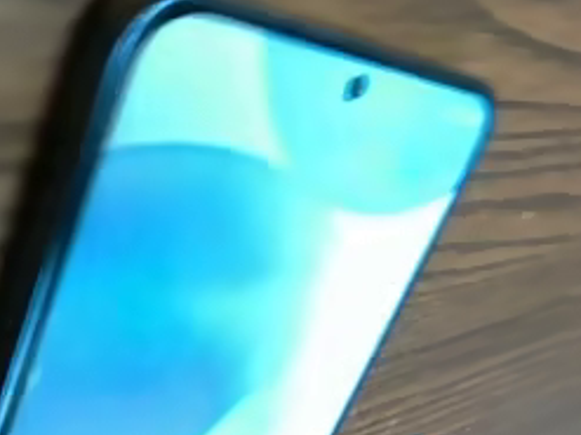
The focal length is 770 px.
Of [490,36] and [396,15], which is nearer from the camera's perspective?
[396,15]

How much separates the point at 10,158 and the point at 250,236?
3.5 cm

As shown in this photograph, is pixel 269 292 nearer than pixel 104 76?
No

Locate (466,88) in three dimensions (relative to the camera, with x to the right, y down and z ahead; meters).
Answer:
(0.027, -0.021, 0.131)

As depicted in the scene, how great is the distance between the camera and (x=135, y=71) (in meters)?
0.080

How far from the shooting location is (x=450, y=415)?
0.209 metres

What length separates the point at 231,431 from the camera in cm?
12.3

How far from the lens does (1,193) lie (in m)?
0.081

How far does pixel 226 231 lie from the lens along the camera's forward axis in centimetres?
10.0

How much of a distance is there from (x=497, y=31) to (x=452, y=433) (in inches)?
4.72

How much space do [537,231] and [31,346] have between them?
0.132m

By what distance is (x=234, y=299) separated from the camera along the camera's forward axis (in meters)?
0.107

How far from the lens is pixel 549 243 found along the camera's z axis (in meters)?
0.197

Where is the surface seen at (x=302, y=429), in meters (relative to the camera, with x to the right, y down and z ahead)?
(0.001, 0.037, 0.138)

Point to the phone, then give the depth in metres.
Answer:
(236, 266), 0.104 metres

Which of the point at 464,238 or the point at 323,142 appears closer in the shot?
the point at 323,142

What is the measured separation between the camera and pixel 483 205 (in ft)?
0.535

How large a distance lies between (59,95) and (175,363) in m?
0.043
